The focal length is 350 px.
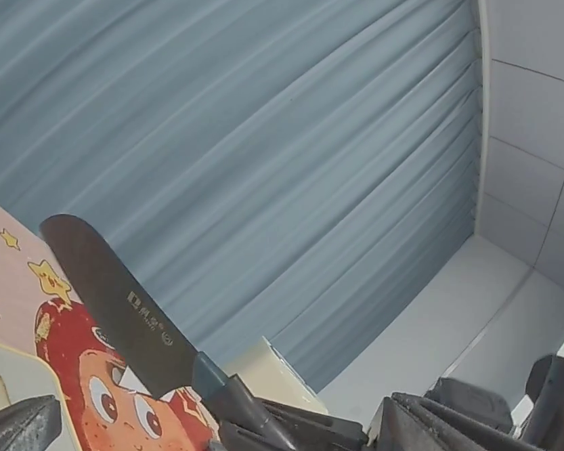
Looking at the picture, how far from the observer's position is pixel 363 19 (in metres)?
1.286

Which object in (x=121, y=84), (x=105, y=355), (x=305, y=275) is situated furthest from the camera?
(x=305, y=275)

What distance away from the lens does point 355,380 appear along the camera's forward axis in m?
2.796

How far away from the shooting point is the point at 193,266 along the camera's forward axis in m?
1.348

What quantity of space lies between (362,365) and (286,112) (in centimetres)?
232.0

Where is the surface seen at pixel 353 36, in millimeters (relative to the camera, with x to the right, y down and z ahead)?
(301, -731, 1298)

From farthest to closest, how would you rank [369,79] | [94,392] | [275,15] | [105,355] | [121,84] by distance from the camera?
[369,79], [275,15], [121,84], [105,355], [94,392]

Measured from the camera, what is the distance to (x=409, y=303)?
3014 mm

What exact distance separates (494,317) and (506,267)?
483 millimetres

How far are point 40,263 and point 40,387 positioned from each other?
23.0cm

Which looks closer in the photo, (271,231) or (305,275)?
(271,231)

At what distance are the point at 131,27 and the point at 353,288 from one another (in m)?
1.860

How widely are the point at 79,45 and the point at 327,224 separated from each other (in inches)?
51.10

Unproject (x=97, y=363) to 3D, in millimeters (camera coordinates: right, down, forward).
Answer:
(-216, 169, 369)

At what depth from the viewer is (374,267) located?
7.346ft

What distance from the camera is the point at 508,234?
112.90 inches

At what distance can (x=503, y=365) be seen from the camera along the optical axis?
250.8 centimetres

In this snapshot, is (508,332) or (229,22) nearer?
(229,22)

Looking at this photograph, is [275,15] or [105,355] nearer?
[105,355]

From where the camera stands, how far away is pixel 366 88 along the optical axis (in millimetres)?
1462

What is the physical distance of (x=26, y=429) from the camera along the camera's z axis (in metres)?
0.064

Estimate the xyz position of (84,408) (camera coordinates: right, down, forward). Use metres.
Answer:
(-0.184, 0.180, 0.281)

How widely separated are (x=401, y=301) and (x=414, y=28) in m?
2.048
